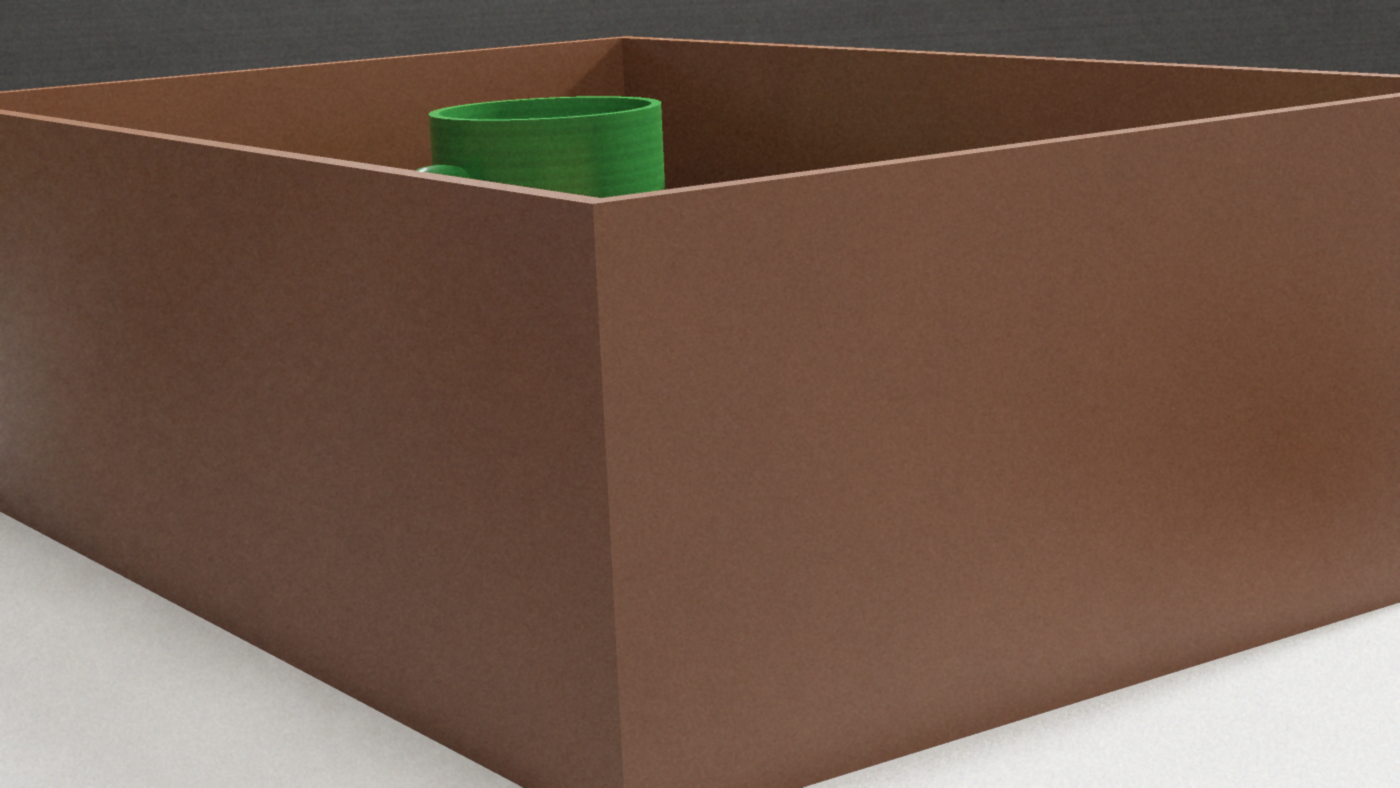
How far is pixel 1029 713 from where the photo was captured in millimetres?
513

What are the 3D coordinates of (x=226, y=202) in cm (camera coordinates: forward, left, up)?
(55.9, 10.8, 4.4)

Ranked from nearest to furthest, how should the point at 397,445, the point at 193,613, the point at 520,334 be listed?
1. the point at 520,334
2. the point at 397,445
3. the point at 193,613

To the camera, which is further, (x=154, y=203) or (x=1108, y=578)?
(x=154, y=203)

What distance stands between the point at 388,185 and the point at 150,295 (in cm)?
13.4

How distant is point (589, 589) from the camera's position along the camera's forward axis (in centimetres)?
45.3

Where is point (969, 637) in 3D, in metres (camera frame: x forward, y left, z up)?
(0.499, -0.055, -0.050)

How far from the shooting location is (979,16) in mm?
1175

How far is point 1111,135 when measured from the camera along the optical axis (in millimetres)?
502

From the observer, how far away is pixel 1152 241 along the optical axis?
20.21 inches

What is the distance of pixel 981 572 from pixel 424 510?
0.377 ft

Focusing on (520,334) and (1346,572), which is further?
(1346,572)

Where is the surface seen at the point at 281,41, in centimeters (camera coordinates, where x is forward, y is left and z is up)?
(112.4, 19.2, 16.2)

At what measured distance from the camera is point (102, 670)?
1.876 feet

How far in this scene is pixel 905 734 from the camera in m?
0.493

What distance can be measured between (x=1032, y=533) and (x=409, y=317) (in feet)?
0.445

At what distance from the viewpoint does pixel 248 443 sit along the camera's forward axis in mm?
570

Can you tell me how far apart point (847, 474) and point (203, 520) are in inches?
7.72

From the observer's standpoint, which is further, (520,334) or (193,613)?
(193,613)

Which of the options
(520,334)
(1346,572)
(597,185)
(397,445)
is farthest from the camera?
(597,185)

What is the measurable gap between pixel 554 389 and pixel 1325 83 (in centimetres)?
26.0

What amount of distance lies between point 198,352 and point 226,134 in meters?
0.222

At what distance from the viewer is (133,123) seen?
77.3cm
